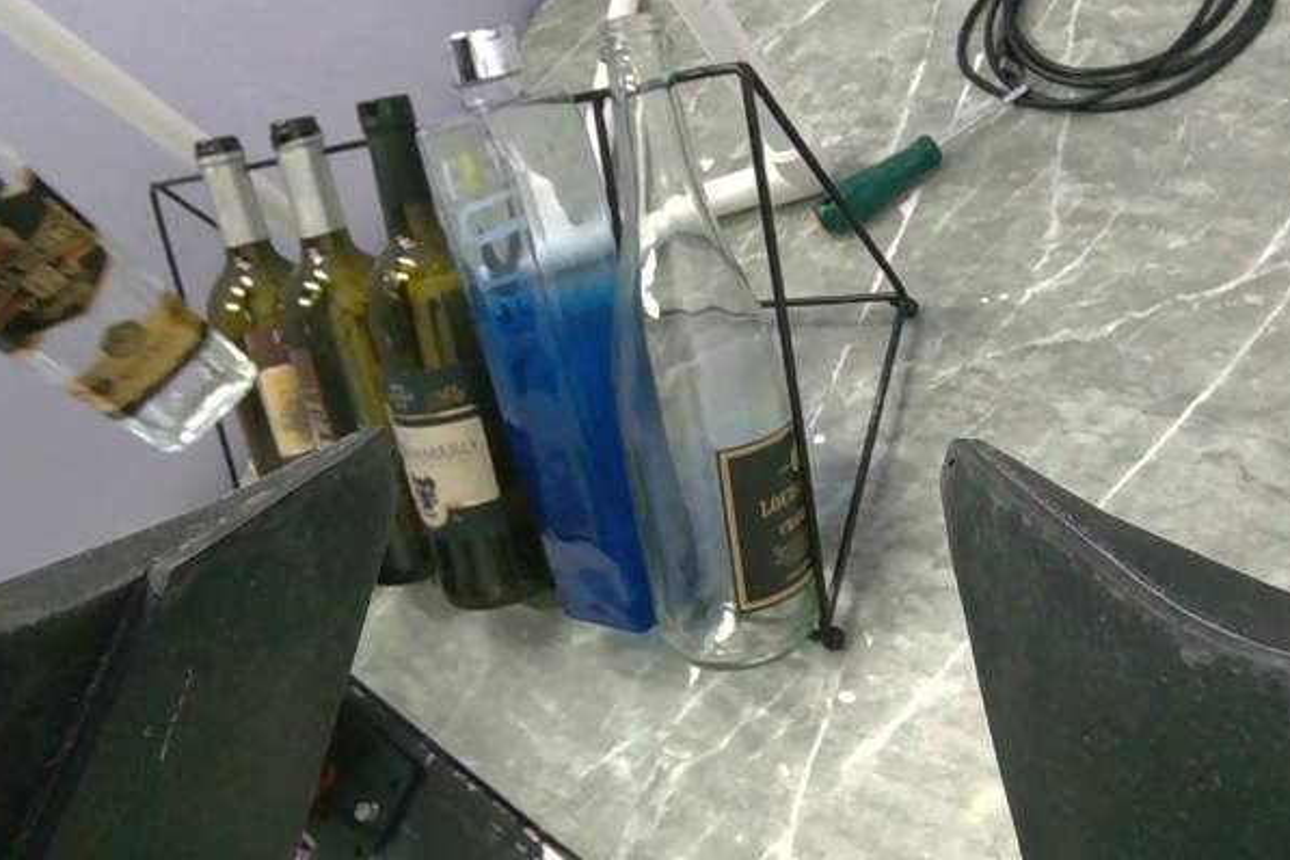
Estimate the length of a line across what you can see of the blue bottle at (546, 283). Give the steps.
Physical span ≈ 30.9 cm
Edges: (471, 32), (650, 628)
Span in the image = sqrt((650 - 471)^2 + (628 - 32)^2) = 622 px
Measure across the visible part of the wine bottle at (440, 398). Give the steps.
Physical span ≈ 24.6 cm
Edges: (378, 190), (502, 604)
Span in the image = sqrt((502 - 378)^2 + (604 - 190)^2) = 432 px
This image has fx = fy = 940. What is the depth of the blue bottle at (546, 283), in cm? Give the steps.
Depth = focal length * physical span / span in the image = 940 * 30.9 / 622 = 46.7 cm
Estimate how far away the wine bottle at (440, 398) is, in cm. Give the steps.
Depth = focal length * physical span / span in the image = 940 * 24.6 / 432 = 53.5 cm
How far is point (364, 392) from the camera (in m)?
0.557
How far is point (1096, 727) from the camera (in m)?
0.091
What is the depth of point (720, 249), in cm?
42.3
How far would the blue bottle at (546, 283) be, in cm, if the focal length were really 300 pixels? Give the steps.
Depth = focal length * physical span / span in the image = 300 * 30.9 / 622 = 14.9 cm
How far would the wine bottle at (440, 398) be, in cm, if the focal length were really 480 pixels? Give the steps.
Depth = focal length * physical span / span in the image = 480 * 24.6 / 432 = 27.3 cm
